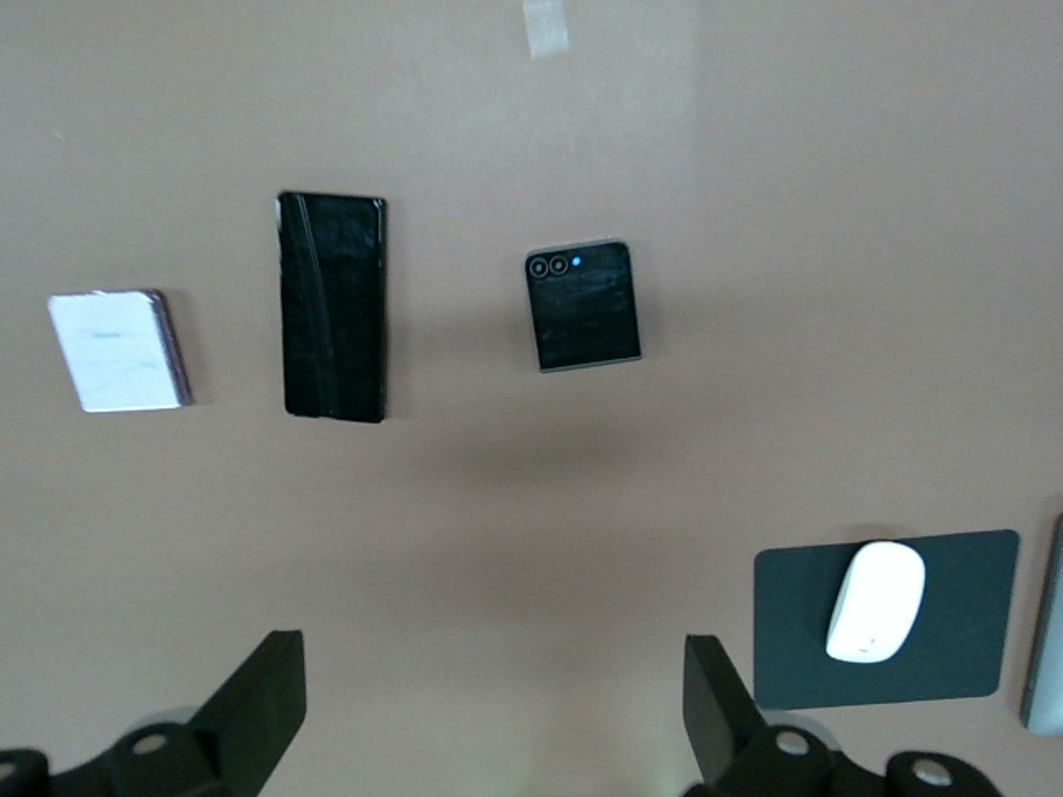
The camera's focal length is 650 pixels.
The slim black phone near x=334, y=236, length end to end? [inches] Number only.
6.1
will need to grip the slim black phone near x=334, y=236, how wide is it
[inches] Number only.
2.9
Quick check: width of the white mouse? [inches] Number only.
2.4
Could you check which is nearer to the camera, the slim black phone near x=334, y=236 or the white mouse?
slim black phone
